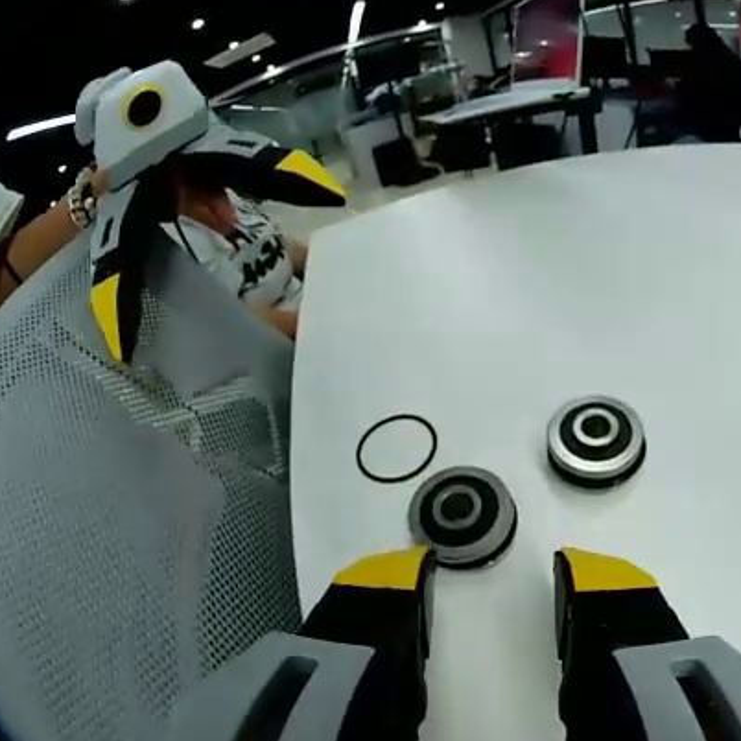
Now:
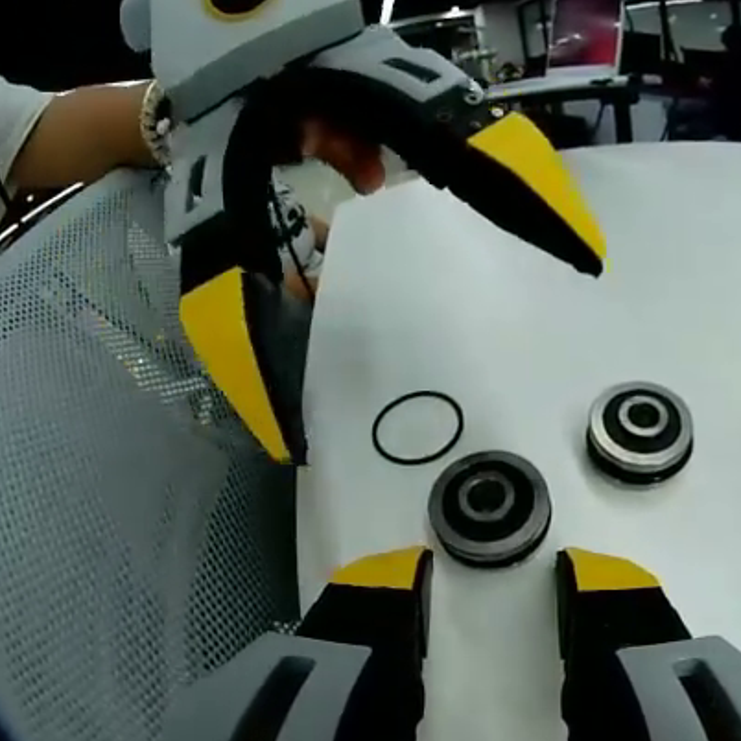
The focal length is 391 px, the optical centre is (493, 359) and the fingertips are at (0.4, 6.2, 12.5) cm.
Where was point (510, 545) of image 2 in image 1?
[479, 549]
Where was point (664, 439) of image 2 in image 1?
[616, 447]
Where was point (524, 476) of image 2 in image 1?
[489, 488]
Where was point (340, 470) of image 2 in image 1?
[327, 491]
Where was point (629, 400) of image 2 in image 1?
[583, 414]
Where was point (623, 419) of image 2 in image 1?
[578, 431]
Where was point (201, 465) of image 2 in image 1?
[200, 491]
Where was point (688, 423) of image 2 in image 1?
[639, 430]
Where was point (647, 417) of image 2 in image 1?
[600, 428]
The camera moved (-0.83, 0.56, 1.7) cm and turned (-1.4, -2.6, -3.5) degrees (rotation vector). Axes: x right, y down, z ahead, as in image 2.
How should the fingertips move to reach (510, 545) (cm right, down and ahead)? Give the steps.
Match in image 1: (479, 549)
Lens distortion: too large to triangulate
Depth ≈ 11.5 cm
Right of the camera ≈ 0.5 cm
Down from the camera ≈ 5.9 cm
Offset = (right, down, depth) - fingertips = (0.5, 5.9, 11.5) - (0.4, 6.2, 12.5) = (0.1, -0.3, -1.0) cm
If I closed now, would that point be between the fingertips? yes
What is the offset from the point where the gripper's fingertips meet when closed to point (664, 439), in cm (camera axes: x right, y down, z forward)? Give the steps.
Match in image 1: (616, 447)
Lens distortion: too large to triangulate
Depth ≈ 13.4 cm
Right of the camera ≈ 6.4 cm
Down from the camera ≈ 3.0 cm
Offset = (right, down, depth) - fingertips = (6.4, 3.0, 13.4) - (0.4, 6.2, 12.5) = (6.0, -3.2, 0.9) cm
If I closed now, would that point be between the fingertips? no
